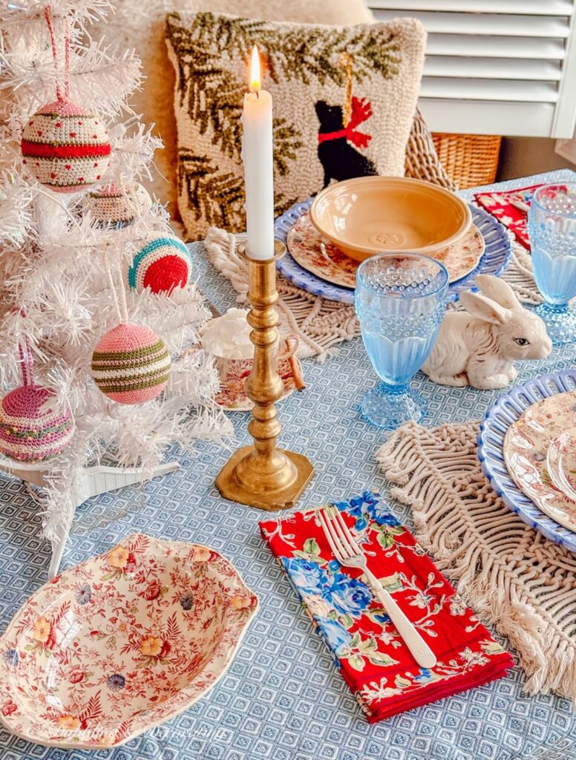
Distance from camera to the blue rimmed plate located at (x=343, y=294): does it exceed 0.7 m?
yes
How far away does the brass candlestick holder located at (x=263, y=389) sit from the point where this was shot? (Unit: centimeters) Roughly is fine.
116
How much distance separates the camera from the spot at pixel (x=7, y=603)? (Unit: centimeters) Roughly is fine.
110
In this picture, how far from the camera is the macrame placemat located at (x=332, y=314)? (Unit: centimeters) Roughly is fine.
143
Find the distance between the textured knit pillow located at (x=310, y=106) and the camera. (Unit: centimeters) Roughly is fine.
177
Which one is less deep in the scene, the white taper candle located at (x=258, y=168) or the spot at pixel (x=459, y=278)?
white taper candle located at (x=258, y=168)
